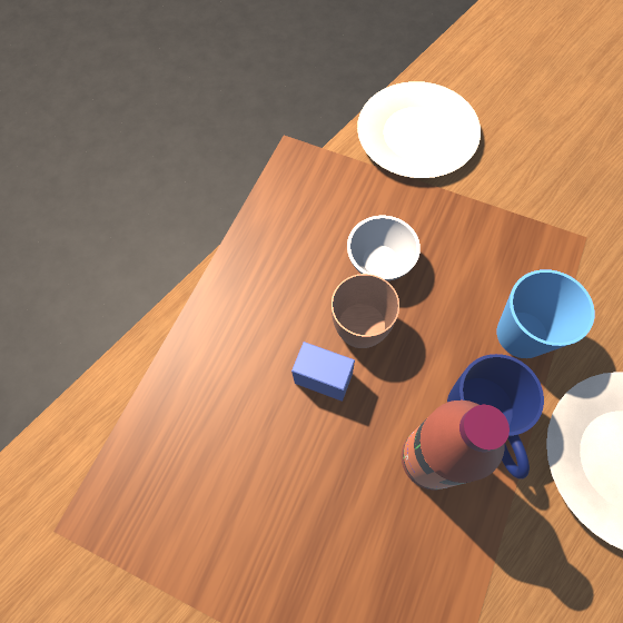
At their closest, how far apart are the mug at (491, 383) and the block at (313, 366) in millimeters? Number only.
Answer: 102
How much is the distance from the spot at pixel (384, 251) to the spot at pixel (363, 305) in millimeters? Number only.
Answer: 73
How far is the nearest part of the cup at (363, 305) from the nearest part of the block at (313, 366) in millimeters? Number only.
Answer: 21
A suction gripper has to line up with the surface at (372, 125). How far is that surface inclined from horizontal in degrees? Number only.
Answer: 14
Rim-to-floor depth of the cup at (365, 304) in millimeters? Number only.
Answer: 61
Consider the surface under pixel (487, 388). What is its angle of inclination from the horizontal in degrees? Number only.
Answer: 0
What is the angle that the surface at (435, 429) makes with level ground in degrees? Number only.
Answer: 65
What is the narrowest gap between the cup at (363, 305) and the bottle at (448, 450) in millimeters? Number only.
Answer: 95
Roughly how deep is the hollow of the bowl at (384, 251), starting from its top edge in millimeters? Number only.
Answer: 34
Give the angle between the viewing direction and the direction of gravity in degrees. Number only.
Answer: 22
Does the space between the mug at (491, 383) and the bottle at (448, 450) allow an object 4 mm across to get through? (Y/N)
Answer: Y
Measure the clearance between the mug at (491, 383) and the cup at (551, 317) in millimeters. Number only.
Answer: 24
